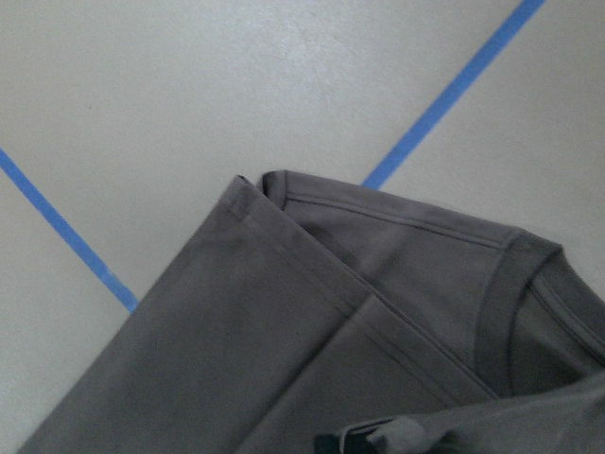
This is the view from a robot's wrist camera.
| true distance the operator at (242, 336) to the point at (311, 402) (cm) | Not found |
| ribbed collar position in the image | (507, 312) |
